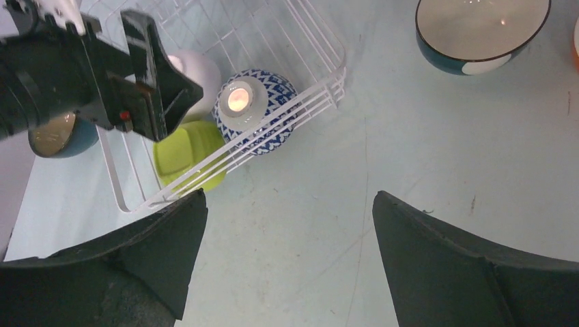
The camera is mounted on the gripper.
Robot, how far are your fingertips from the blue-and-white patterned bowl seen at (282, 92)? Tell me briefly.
Approximately 9.1 inches.
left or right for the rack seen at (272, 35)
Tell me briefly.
My answer: left.
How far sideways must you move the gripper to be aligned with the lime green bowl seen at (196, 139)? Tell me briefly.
That's 4.7 inches to the left.
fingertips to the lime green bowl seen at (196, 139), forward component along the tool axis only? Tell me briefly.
7.0 inches ahead.
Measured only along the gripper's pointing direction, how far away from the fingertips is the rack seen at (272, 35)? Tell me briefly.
13.7 inches or so.
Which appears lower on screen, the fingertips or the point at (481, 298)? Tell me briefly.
The point at (481, 298) is lower in the photo.
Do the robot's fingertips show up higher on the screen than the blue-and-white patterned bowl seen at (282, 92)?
No.
